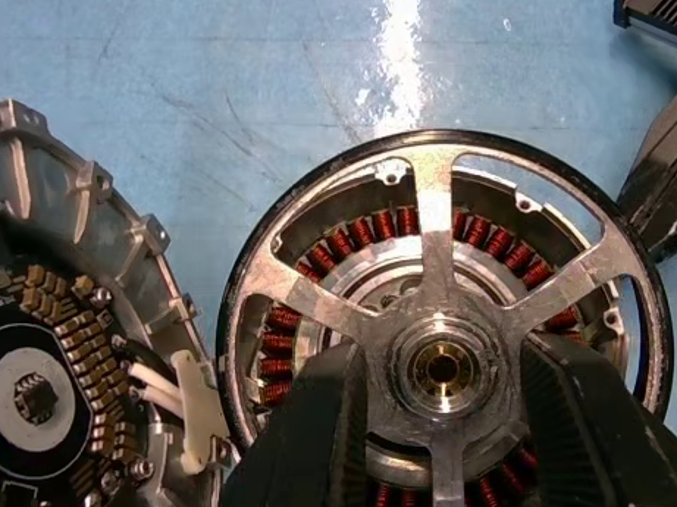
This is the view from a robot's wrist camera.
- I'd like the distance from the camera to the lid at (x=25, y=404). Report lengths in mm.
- It's about 91 mm away.
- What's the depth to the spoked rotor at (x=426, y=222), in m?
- Looks like 0.108 m.
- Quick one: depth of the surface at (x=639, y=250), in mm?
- Estimated at 114 mm.
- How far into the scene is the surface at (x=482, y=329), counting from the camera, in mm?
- I'd estimate 105 mm.
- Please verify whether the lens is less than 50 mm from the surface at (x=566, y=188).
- no
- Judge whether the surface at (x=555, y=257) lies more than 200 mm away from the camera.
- no
